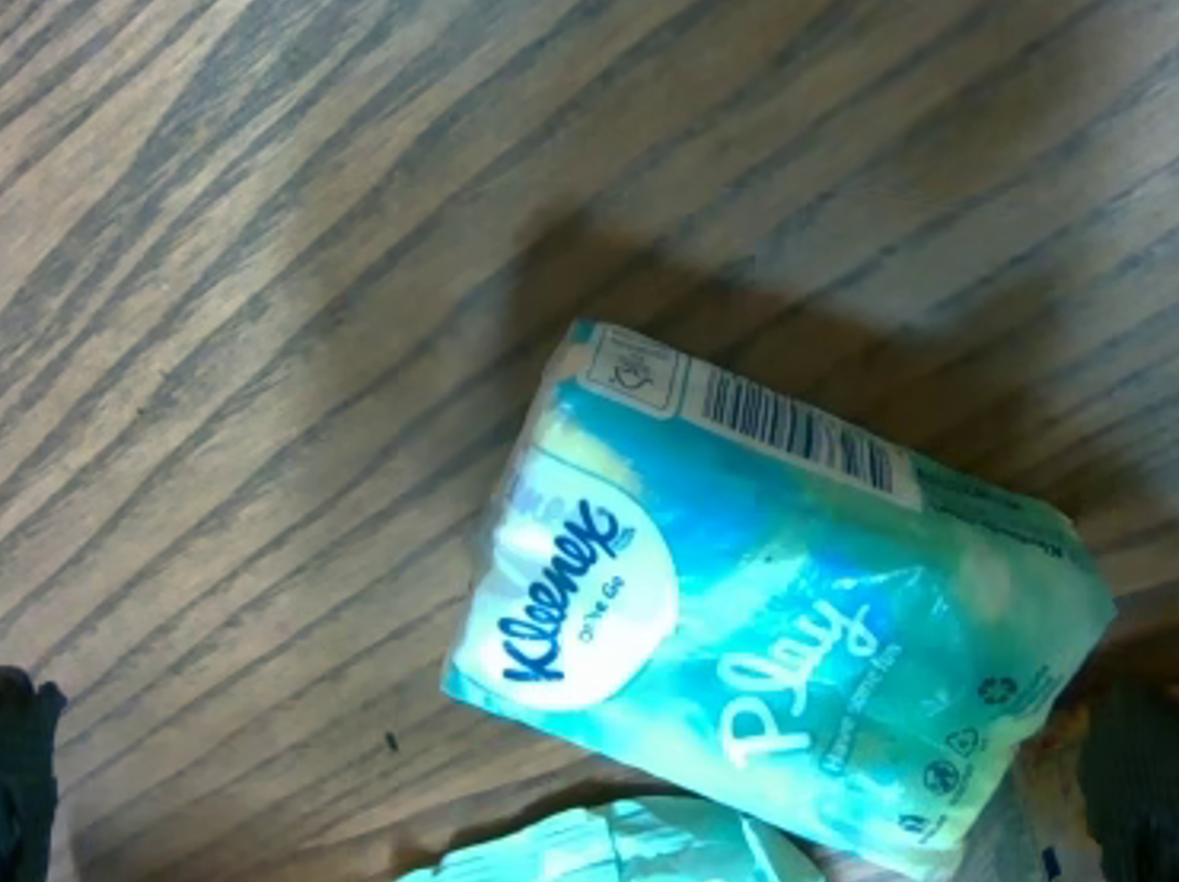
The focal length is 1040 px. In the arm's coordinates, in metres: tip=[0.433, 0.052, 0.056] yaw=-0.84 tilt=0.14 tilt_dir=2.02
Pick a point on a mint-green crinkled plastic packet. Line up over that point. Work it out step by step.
Mint-green crinkled plastic packet: pixel (782, 612)
Spot straight below the gripper: (630, 528)
Gap right in the picture ≈ 0.019 m
Gap up in the picture ≈ -0.010 m
Picture right, in the arm's axes = (cos(yaw), sin(yaw)) = (cos(-0.84), sin(-0.84)) = (0.667, -0.745)
Picture up, in the arm's axes = (-sin(yaw), cos(yaw)) = (0.745, 0.667)
Move = gap right × picture right + gap up × picture up = 0.019 × (0.667, -0.745) + (-0.010) × (0.745, 0.667) = (0.005, -0.021) m
New position = tip + move = (0.433, 0.052) + (0.005, -0.021) = (0.438, 0.031) m
Length of the move = √(0.005² + (-0.021)²) = 0.022 m
Lined up before the move (within 0.02 m)? 0.022 ≥ 0.02, so no
